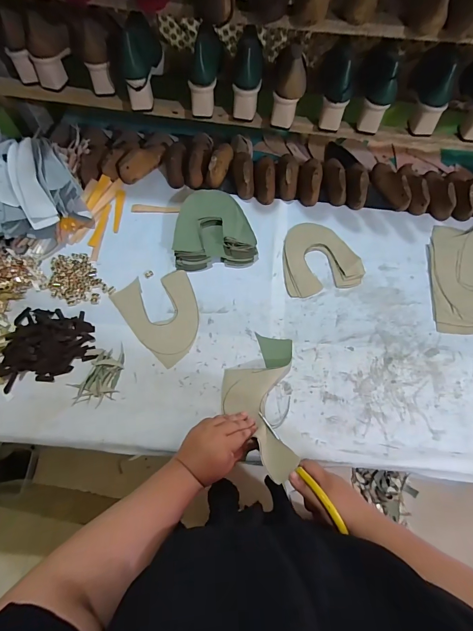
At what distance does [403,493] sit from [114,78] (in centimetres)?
160.0

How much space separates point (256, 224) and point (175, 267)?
211 mm

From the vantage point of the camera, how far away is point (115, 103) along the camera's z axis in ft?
2.50

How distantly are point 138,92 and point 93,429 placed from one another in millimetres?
674

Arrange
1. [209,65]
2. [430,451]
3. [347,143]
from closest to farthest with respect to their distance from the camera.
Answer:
[430,451], [209,65], [347,143]

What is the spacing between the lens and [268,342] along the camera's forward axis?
2.060 ft

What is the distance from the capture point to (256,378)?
0.59 metres

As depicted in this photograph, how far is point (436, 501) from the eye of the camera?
3.912ft

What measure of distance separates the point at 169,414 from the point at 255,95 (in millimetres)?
678

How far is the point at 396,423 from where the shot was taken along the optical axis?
0.57 m

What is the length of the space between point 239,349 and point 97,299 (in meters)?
0.31

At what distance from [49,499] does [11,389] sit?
34.81 inches

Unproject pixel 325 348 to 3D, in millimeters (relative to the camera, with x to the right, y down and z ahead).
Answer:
(173, 64, 626)

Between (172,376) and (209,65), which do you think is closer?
(172,376)

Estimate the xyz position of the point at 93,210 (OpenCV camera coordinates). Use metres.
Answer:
(-0.328, -0.240, 0.737)

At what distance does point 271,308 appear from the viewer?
661mm

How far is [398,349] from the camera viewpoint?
62.9 centimetres

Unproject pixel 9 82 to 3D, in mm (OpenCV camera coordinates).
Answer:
(-527, -539, 748)

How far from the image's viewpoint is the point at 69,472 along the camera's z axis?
1.37 metres

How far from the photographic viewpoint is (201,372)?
603 millimetres

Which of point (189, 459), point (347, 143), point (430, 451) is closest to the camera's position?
point (189, 459)

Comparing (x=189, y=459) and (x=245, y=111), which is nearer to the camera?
(x=189, y=459)

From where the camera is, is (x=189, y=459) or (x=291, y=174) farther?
(x=291, y=174)
